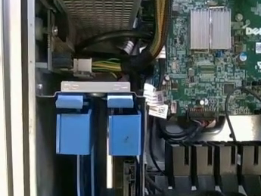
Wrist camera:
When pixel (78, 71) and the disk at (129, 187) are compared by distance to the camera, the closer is the disk at (129, 187).
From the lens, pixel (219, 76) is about 34 cm away.
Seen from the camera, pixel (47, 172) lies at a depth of 20 cm.
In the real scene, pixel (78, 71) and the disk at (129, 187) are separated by 10 cm, point to point.
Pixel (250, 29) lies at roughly 34 cm from the camera.
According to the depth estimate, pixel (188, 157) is 26 cm from the camera.
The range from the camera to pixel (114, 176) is 20 cm.
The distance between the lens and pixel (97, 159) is 23 cm.
